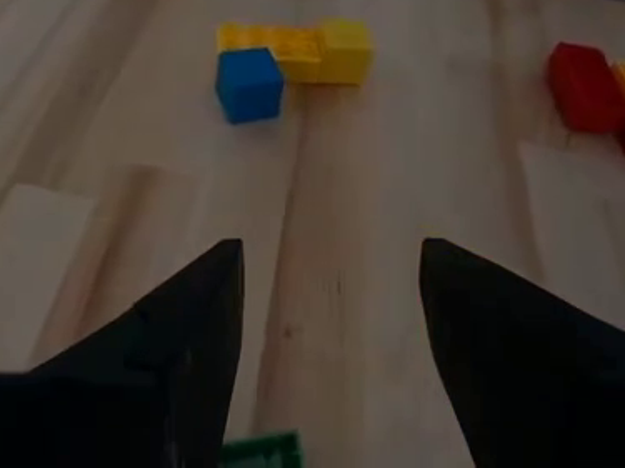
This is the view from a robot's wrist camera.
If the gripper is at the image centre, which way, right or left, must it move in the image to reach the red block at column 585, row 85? Right
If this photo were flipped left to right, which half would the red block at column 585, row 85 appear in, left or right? Left
